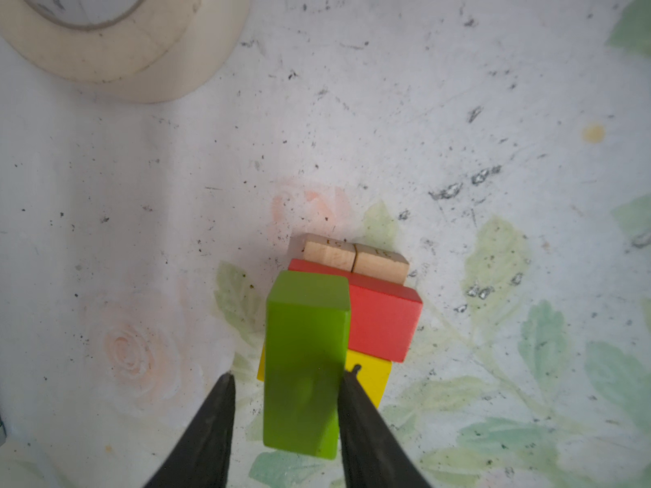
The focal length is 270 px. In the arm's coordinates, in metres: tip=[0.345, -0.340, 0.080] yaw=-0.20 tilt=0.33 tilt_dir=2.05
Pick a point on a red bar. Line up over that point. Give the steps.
Red bar: at (380, 316)
Spot straight below the gripper: (288, 380)
Offset right in the image ≈ 0.034 m
Offset up in the image ≈ 0.011 m
Image right, in the arm's axes = (cos(yaw), sin(yaw)) = (cos(-0.20), sin(-0.20)) = (0.980, -0.199)
Image up, in the arm's axes = (-sin(yaw), cos(yaw)) = (0.199, 0.980)
Move = offset right · image right + offset up · image up = 0.034 · (0.980, -0.199) + 0.011 · (0.199, 0.980) = (0.036, 0.004) m
New position = tip + move = (0.345, -0.340) + (0.036, 0.004) = (0.381, -0.336) m
Distance to move = √(0.036² + 0.004²) = 0.036 m
Lined up before moving (within 0.02 m)? 0.036 ≥ 0.02, so no
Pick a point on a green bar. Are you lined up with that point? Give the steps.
Green bar: at (304, 359)
Spot straight below the gripper: (288, 380)
Offset right in the image ≈ 0.005 m
Offset up in the image ≈ 0.009 m
Image right, in the arm's axes = (cos(yaw), sin(yaw)) = (cos(-0.20), sin(-0.20)) = (0.980, -0.199)
Image up, in the arm's axes = (-sin(yaw), cos(yaw)) = (0.199, 0.980)
Move = offset right · image right + offset up · image up = 0.005 · (0.980, -0.199) + 0.009 · (0.199, 0.980) = (0.007, 0.008) m
New position = tip + move = (0.345, -0.340) + (0.007, 0.008) = (0.352, -0.332) m
Distance to move = √(0.007² + 0.008²) = 0.011 m
Lined up (within 0.02 m)? 0.011 < 0.02, so yes
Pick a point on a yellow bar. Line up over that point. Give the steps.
Yellow bar: at (372, 376)
Spot straight below the gripper: (288, 380)
Offset right in the image ≈ 0.033 m
Offset up in the image ≈ -0.019 m
Image right, in the arm's axes = (cos(yaw), sin(yaw)) = (cos(-0.20), sin(-0.20)) = (0.980, -0.199)
Image up, in the arm's axes = (-sin(yaw), cos(yaw)) = (0.199, 0.980)
Move = offset right · image right + offset up · image up = 0.033 · (0.980, -0.199) + (-0.019) · (0.199, 0.980) = (0.029, -0.025) m
New position = tip + move = (0.345, -0.340) + (0.029, -0.025) = (0.374, -0.365) m
Distance to move = √(0.029² + (-0.025)²) = 0.038 m
Lined up before moving (within 0.02 m)? 0.038 ≥ 0.02, so no
